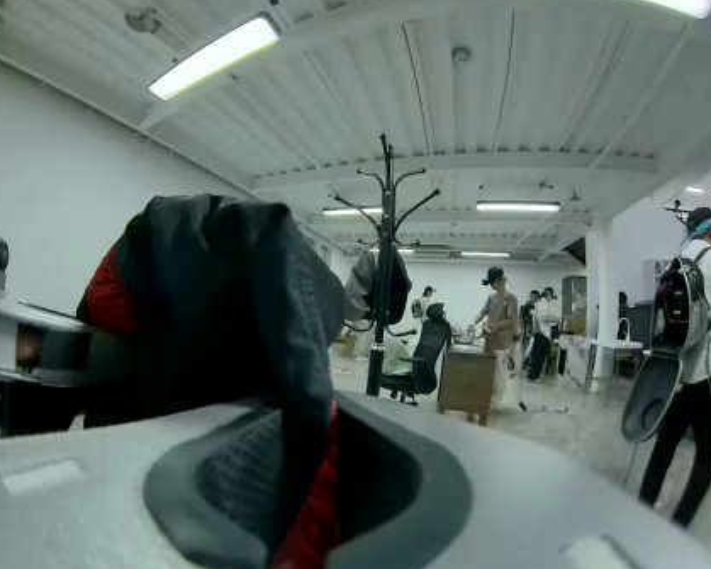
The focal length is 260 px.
- Work out how far the point at (177, 136) is from the camera's viewpoint.
- The point at (177, 136) is at a depth of 2.28 m.
- How much further away from here is the point at (106, 209) than the point at (274, 289)?
- Subtracting the depth of the point at (274, 289) from that of the point at (106, 209) gives 1.75 m.
- Identify whichever of the point at (481, 202) and the point at (156, 61) lies farther from the camera.
- Of the point at (481, 202) and the point at (156, 61), the more distant from the viewpoint is the point at (481, 202).
- What distance is the point at (520, 338) from the camera at?
- From where the picture was taken, the point at (520, 338) is about 2.70 m away.
